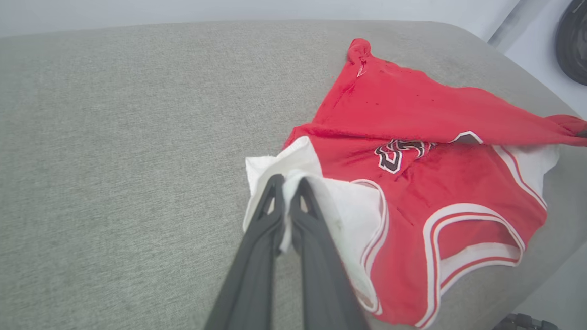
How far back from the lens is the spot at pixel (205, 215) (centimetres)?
19.6 cm.

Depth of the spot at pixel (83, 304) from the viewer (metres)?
0.154 m.

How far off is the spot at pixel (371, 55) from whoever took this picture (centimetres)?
Roughly 36.6 cm.

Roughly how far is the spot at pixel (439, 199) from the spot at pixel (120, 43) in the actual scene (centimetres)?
About 42.2 cm apart.

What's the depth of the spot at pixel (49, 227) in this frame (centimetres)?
Looks like 17.2 cm.

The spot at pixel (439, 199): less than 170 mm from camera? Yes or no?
No

